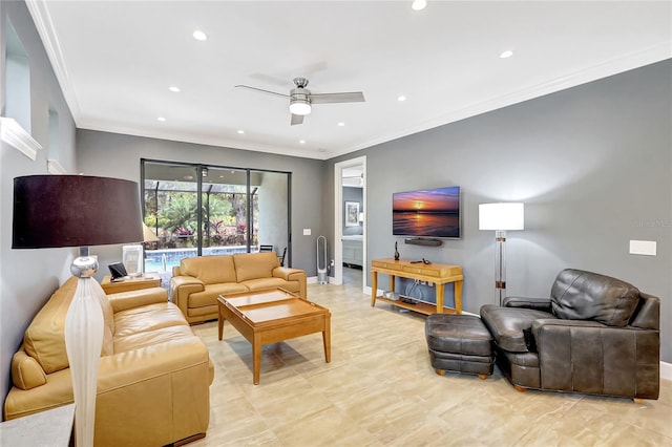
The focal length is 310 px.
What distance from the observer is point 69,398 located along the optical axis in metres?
1.54

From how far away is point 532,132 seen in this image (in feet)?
11.3

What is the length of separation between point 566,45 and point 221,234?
5.57 meters

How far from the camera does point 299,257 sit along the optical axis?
669 centimetres

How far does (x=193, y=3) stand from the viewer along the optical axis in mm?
2090

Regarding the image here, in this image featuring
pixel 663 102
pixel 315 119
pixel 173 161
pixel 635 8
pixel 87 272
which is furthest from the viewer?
pixel 173 161

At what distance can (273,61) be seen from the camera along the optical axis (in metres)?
2.85

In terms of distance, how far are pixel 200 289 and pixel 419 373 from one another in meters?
2.91

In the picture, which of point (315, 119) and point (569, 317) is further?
point (315, 119)

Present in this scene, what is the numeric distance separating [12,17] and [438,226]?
14.4 ft

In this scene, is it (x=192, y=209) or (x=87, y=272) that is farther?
(x=192, y=209)

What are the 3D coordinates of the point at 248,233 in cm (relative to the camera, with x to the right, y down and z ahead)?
(-176, 20, 619)

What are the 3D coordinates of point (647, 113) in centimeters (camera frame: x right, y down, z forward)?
(273, -96, 271)

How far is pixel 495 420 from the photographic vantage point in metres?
2.12

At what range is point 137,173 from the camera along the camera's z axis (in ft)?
16.4

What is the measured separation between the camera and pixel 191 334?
251cm

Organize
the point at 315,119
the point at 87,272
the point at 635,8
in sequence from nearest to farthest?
the point at 87,272, the point at 635,8, the point at 315,119

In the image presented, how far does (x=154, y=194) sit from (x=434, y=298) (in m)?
4.90

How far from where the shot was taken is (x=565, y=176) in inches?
126

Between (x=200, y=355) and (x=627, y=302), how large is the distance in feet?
9.80

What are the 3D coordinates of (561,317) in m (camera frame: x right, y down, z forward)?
(1.97, 0.82, 2.70)

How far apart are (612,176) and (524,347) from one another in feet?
6.13

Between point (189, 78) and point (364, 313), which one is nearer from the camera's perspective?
point (189, 78)
